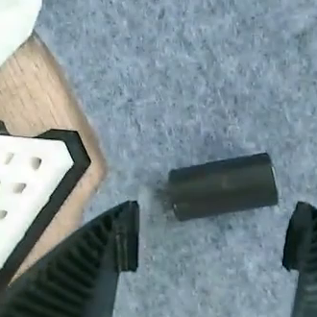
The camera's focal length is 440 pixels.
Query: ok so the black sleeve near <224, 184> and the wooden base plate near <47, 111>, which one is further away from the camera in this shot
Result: wooden base plate
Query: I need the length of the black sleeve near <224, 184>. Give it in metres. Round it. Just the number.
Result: 0.03
